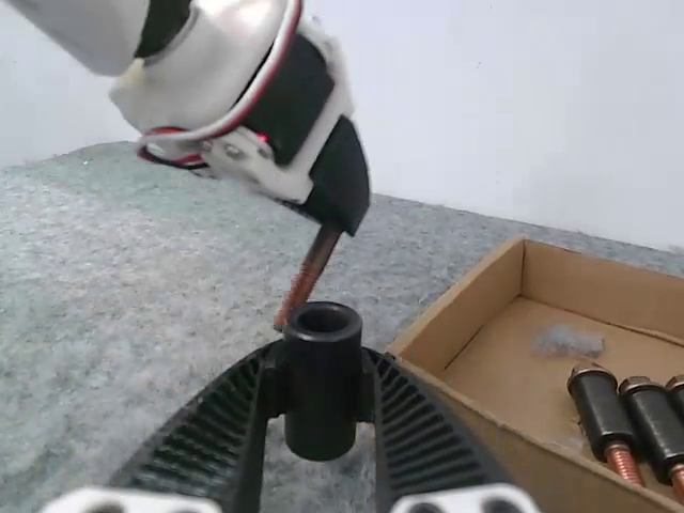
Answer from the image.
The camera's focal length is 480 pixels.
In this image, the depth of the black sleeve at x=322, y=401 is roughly 10.9 cm.
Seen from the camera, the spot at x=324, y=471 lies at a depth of 18.7 cm.
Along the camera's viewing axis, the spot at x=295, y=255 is 36.2 cm out.
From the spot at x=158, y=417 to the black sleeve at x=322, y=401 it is 13.3 cm.
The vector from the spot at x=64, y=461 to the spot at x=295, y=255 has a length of 20.4 cm.
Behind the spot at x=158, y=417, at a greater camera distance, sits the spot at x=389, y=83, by 24.0 cm.
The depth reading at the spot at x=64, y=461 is 18.9 cm.
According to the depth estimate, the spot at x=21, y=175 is 53.3 cm from the camera.
